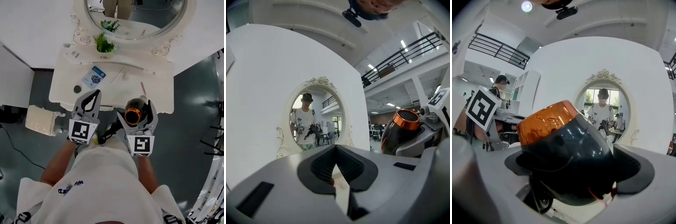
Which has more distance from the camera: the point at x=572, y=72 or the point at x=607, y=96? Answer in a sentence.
The point at x=572, y=72 sits farther back.

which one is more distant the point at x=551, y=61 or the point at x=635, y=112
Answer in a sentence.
That would be the point at x=551, y=61.

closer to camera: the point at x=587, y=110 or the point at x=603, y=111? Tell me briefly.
the point at x=603, y=111

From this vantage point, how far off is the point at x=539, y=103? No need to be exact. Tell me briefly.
Close to 111 centimeters.

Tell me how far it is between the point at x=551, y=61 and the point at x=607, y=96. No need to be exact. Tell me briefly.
roughly 119 centimeters

